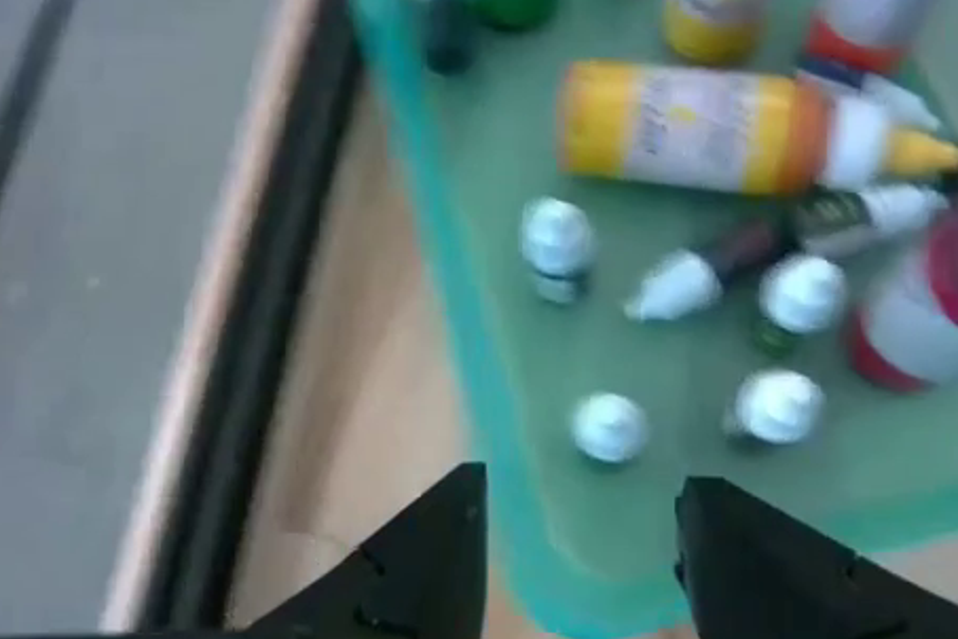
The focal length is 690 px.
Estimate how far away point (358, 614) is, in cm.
6.0
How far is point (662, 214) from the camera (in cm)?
23.4
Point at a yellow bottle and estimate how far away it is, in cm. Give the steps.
Pixel: (694, 128)
Opposite edges: (756, 194), (766, 76)
Size in pixels = √((766 - 756)² + (194 - 76)²) = 118 px
Real size ≈ 3.5 cm
Depth = focal length × real size / size in pixels = 690 × 3.5 / 118 = 20.5 cm
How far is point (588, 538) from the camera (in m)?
0.212
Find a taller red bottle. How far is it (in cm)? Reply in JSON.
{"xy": [868, 20], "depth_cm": 21.1}
